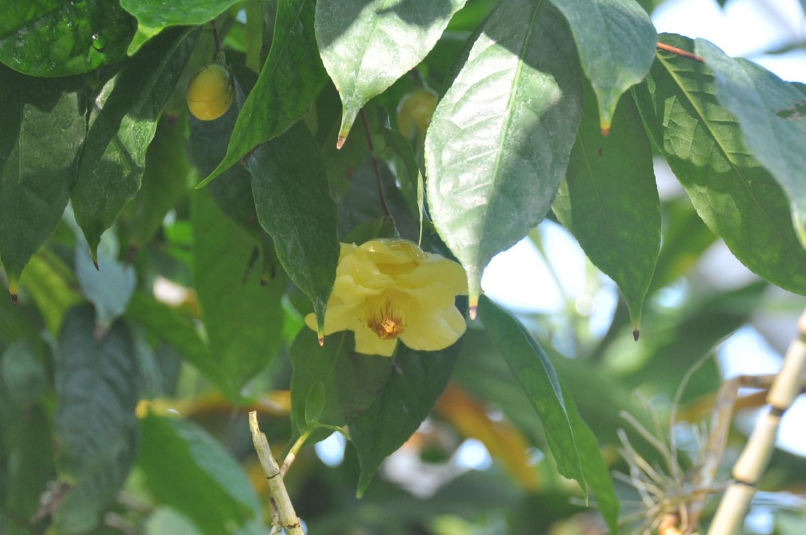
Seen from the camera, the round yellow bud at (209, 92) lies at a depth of 21 inches.
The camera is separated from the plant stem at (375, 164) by 24 inches.
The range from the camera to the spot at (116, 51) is 21 inches.
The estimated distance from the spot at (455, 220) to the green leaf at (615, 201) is 3 inches.
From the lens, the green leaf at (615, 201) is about 21 inches away.
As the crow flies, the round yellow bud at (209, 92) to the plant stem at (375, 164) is 4 inches.
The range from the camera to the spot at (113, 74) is 21 inches.
